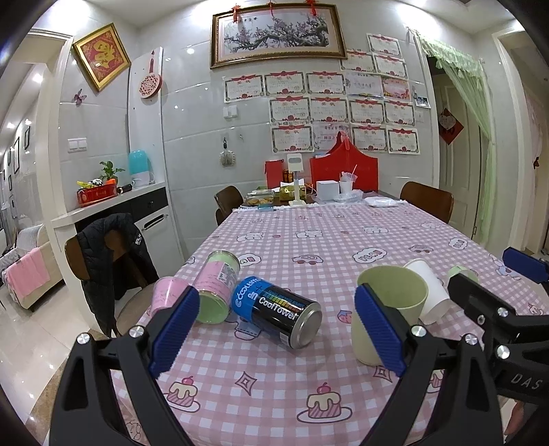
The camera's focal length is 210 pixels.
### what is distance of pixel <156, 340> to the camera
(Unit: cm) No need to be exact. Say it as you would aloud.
Seven centimetres.

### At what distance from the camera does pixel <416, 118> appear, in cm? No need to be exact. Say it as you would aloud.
One hundred eighteen centimetres.

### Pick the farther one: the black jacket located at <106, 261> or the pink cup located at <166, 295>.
The black jacket.

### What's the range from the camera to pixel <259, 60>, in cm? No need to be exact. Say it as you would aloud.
One hundred thirteen centimetres.

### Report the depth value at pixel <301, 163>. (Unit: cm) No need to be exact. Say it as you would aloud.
Eighty-nine centimetres.

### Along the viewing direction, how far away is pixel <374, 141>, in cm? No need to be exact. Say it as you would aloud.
One hundred twenty-eight centimetres.

